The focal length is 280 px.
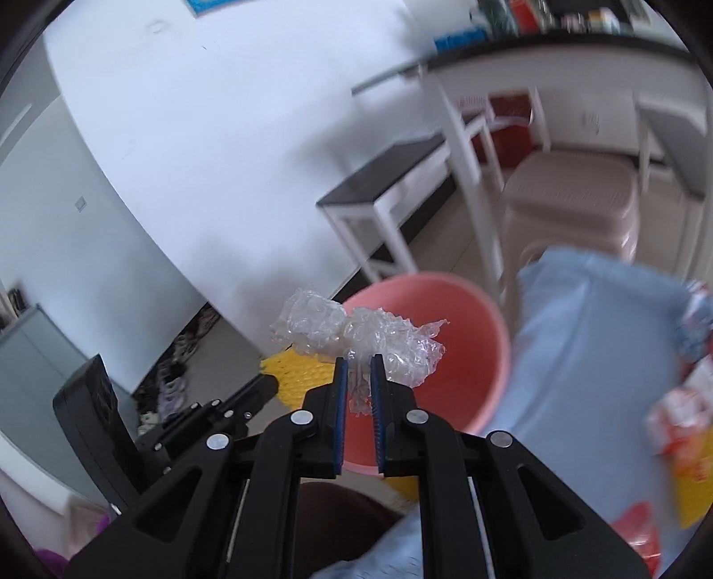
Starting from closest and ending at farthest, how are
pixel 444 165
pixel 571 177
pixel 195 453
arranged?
pixel 195 453, pixel 571 177, pixel 444 165

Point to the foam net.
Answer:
(299, 370)

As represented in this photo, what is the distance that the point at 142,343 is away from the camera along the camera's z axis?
61.48 inches

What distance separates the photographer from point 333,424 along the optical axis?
8.3cm

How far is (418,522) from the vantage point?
0.503ft

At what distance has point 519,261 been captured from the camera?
0.482 m

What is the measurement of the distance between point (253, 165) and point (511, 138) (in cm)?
136.7

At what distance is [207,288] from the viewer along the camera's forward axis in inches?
31.88

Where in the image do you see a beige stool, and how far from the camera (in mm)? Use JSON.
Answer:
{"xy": [570, 196], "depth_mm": 340}

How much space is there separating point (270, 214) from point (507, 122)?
1349 mm

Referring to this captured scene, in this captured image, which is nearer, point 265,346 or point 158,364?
point 265,346

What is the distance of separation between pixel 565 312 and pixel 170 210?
94.6 cm

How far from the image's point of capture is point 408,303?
339mm

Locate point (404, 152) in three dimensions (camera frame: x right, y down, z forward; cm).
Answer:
(18.2, -54.2, 95.0)

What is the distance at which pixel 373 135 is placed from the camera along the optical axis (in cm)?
107.4

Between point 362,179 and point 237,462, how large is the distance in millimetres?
991

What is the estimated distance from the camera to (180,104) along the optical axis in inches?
22.65

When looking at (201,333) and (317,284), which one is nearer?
(317,284)

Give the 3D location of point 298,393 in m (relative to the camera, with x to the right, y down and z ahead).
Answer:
(-0.046, 0.077, 0.199)
